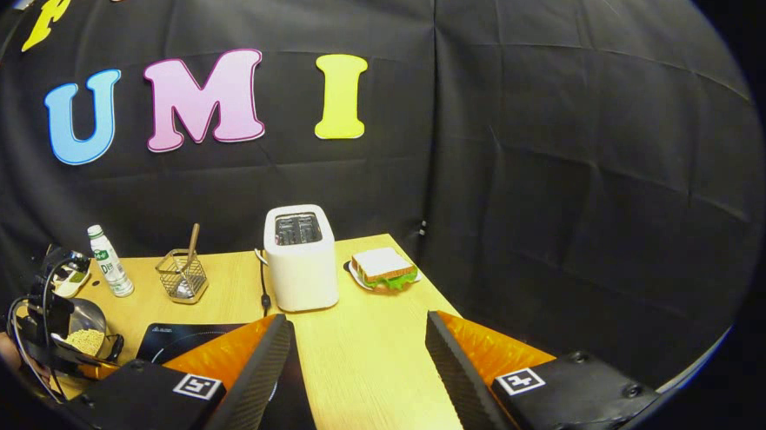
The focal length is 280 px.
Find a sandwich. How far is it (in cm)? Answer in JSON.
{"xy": [385, 271], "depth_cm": 56.7}
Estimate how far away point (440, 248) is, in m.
1.157
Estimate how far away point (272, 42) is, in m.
0.756
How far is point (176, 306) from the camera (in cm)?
49.3
